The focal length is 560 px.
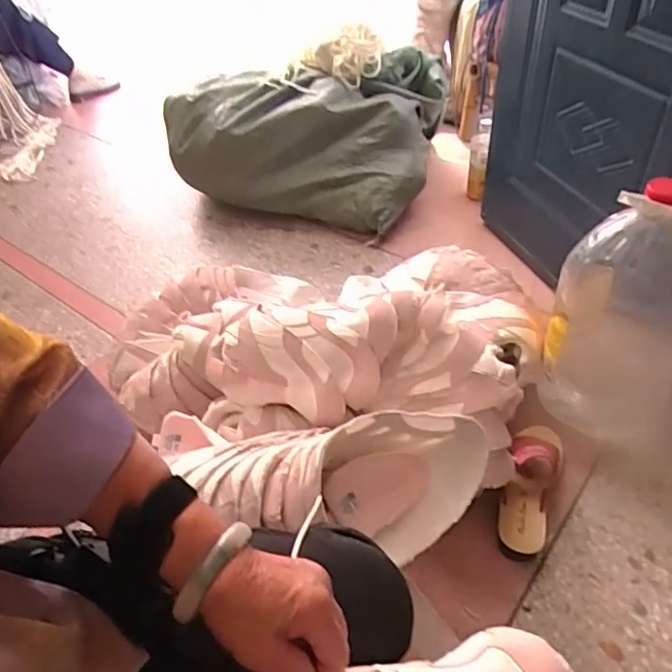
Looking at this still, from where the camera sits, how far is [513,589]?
76.6cm

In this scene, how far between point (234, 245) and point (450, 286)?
0.574 m

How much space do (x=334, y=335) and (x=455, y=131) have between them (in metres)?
1.183

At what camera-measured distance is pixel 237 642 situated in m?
0.330

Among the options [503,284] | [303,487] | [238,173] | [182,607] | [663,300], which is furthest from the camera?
[238,173]

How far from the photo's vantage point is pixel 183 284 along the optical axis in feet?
3.431

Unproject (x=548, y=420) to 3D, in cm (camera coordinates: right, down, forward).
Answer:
(35.5, 14.1, 93.5)

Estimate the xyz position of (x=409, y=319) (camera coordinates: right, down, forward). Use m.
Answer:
(0.101, -0.023, 0.772)

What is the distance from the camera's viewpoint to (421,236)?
1.371 metres

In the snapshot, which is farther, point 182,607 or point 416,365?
point 416,365

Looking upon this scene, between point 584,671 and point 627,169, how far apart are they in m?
0.725

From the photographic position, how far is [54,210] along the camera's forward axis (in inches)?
60.45

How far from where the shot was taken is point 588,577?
76.9 cm

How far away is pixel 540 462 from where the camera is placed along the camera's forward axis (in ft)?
2.810

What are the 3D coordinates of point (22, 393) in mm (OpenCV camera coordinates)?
(-182, 33, 326)

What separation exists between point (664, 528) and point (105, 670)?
2.578 ft

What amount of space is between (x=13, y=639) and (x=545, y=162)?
3.623 feet

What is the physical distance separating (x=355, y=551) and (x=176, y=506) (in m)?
0.206

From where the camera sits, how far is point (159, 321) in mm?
1019

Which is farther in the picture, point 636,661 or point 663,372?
point 663,372

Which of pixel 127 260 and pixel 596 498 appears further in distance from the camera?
pixel 127 260

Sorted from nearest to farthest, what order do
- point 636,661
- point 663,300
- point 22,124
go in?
point 636,661 < point 663,300 < point 22,124

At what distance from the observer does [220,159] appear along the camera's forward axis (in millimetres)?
1330
